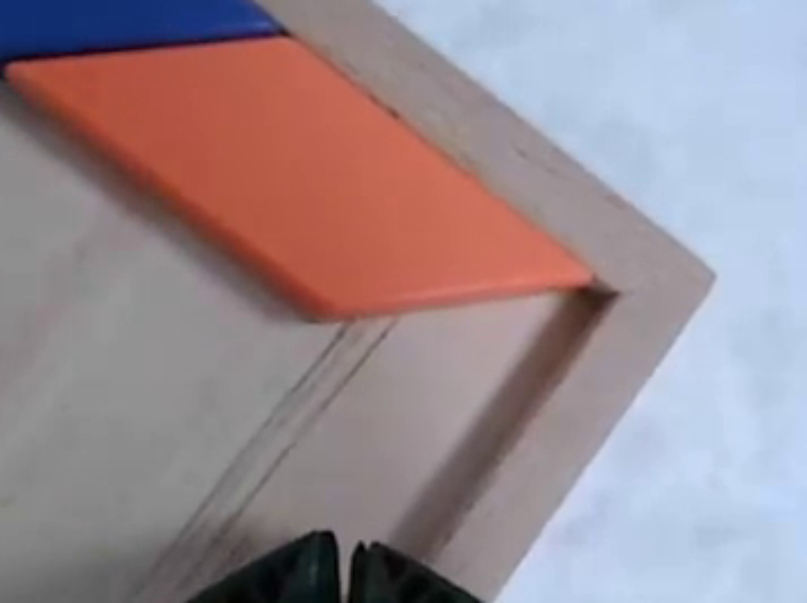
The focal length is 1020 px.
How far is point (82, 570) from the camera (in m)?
0.12
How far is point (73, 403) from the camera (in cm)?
12.4
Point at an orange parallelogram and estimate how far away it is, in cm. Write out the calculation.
Position in the image: (294, 179)
Edge pixels: (235, 259), (362, 92)
Apparent size = √((362 − 235)² + (259 − 92)²) = 210 px
Actual size ≈ 2.6 cm
Depth = focal length × actual size / apparent size = 1020 × 2.6 / 210 = 12.6 cm
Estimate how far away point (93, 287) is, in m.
0.12
